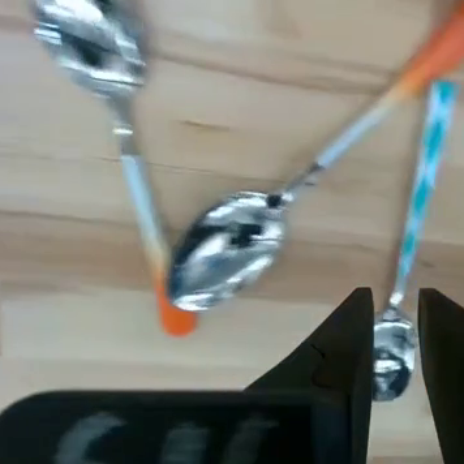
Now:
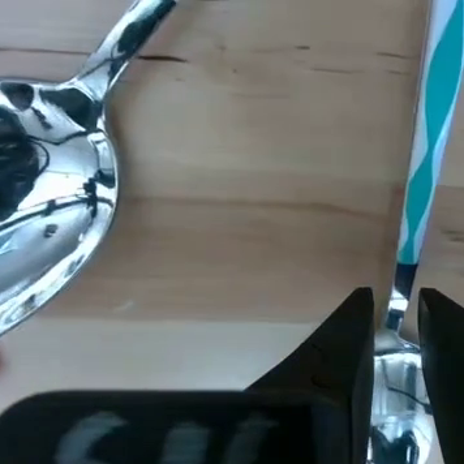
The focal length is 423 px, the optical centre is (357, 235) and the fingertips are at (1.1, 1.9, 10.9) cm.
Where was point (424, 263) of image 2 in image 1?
[409, 277]
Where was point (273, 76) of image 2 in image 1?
[350, 191]
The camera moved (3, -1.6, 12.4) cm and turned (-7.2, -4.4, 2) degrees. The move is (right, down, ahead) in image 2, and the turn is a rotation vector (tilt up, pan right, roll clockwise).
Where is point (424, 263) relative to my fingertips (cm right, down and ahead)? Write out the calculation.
Match in image 1: (409, 277)
Lens distortion: small
Without the rotation = (409, 277) rotated by (7.2, 4.4, -2) degrees = (443, 221)
Parallax in y = 221 - 263 = -42 px
Pixels from centre = 221 - 235 = -14 px
Depth = (focal length * move down - pixels from centre * move ahead) / parallax = (423 * (-1.6) - (-14) * 12.4) / (-42) = (-676.8 - (-173.6)) / (-42) = -503.2 / (-42) = 12.0 cm
Right of the camera = (x - centre x) * depth / focal length = (424 - 357) * 12.0 / 423 = 1.9 cm
Down from the camera = (y - centre y) * depth / focal length = (263 - 235) * 12.0 / 423 = 0.8 cm
From the fingertips = (right, down, depth) - fingertips = (1.9, 0.8, 12.0) - (1.1, 1.9, 10.9) = (0.8, -1.1, 1.1) cm
Would closing now pinch that exact spot? maybe
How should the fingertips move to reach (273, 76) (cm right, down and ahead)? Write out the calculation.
Match in image 1: (350, 191)
Lens distortion: small
Without the rotation = (350, 191) rotated by (7.2, 4.4, -2) degrees = (380, 136)
Parallax in x = 380 - 273 = 107 px
Pixels from centre = 380 - 357 = 23 px
Depth = (focal length * move right - pixels from centre * move ahead) / parallax = (423 * 3 - 23 * 12.4) / 107 = (1269 - 285.2) / 107 = 983.8 / 107 = 9.2 cm
Right of the camera = (x - centre x) * depth / focal length = (273 - 357) * 9.2 / 423 = -1.8 cm
Down from the camera = (y - centre y) * depth / focal length = (76 - 235) * 9.2 / 423 = -3.5 cm
From the fingertips = (right, down, depth) - fingertips = (-1.8, -3.5, 9.2) - (1.1, 1.9, 10.9) = (-2.9, -5.4, -1.7) cm
Would closing now pinch that exact spot? no
